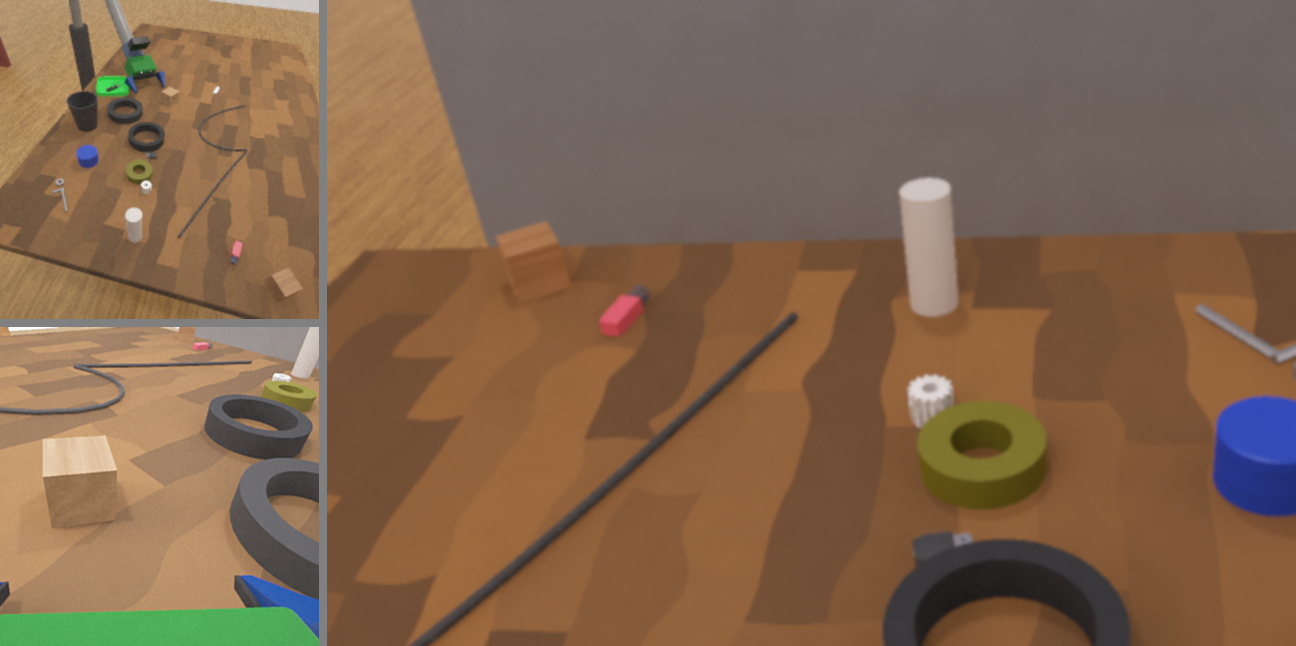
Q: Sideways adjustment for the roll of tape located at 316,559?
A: right: 0.10 meters
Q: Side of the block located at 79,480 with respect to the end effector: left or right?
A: left
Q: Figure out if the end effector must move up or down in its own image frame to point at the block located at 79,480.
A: up
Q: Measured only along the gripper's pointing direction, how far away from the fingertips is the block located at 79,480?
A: 0.04 meters
